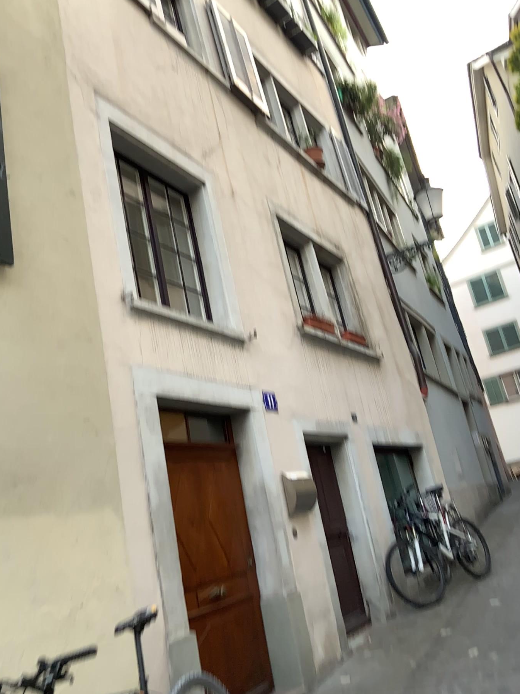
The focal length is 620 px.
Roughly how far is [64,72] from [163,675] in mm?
3611

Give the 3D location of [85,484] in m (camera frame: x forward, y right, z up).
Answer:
(3.11, -0.88, -0.69)

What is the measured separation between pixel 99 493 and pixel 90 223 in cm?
165

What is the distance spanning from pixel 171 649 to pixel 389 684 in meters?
1.72

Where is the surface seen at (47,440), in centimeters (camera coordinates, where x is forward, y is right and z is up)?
(297, -102, -45)

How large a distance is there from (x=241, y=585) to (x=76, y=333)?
215 centimetres

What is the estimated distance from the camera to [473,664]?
4142 millimetres

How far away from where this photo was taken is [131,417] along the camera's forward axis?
11.6 ft

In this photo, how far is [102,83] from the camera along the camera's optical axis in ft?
14.8

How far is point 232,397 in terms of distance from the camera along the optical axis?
4.58m

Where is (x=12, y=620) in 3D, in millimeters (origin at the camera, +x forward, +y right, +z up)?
(2515, -1007, -1112)

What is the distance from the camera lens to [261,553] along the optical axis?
14.7 ft

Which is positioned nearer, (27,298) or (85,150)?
(27,298)

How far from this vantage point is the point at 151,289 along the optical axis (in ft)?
14.5

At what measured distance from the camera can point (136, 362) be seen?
3766 millimetres

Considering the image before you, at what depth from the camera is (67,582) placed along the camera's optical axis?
282 centimetres

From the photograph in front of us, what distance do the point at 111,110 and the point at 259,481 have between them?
116 inches

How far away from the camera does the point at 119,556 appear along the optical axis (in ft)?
10.4

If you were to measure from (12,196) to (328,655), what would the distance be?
3874mm
